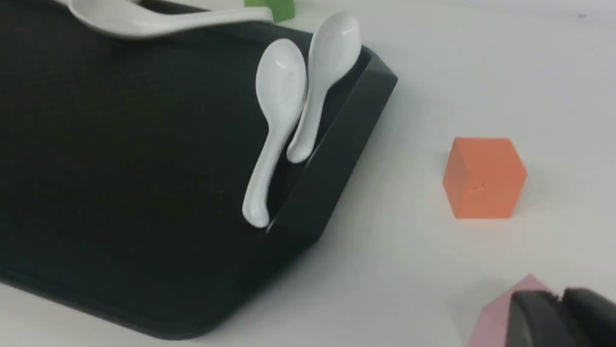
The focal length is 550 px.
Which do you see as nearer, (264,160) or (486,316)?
(486,316)

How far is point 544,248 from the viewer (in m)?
0.31

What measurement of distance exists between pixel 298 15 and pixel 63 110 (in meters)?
0.24

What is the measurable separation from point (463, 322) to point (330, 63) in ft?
0.73

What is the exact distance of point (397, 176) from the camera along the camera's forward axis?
352mm

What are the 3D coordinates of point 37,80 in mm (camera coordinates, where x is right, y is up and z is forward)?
(-196, 67, 410)

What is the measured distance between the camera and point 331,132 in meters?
0.35

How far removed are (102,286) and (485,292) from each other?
0.632ft

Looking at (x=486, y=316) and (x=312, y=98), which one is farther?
(x=312, y=98)

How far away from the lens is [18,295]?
275 millimetres

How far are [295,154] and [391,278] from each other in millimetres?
104

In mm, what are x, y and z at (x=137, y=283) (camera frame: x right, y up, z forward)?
(-85, -54, 275)

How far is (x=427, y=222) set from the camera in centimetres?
32.1

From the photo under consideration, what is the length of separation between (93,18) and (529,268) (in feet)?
1.20

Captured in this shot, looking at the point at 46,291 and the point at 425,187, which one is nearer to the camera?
the point at 46,291

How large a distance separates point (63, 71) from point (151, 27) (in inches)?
3.00

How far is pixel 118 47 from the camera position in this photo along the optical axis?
0.45m

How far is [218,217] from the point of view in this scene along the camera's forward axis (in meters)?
0.31

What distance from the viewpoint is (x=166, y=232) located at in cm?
30.2

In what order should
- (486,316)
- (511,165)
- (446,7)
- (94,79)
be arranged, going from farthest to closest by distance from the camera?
(446,7) → (94,79) → (511,165) → (486,316)

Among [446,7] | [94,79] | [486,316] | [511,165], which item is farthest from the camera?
[446,7]

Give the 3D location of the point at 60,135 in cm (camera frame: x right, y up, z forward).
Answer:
(-16.0, 2.4, 36.3)

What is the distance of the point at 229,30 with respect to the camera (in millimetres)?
468
